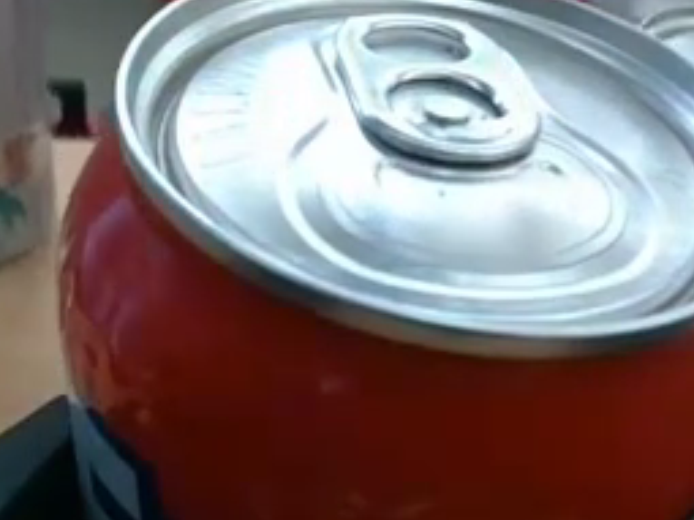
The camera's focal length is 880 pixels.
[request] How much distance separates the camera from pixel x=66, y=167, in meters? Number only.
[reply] 0.323
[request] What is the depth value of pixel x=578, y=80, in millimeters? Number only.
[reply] 84
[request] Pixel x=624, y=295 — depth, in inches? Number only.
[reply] 2.5
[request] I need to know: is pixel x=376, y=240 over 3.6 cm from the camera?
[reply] yes
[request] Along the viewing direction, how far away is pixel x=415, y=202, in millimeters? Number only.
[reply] 67
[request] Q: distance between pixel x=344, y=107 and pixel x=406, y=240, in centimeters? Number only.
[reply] 1.7
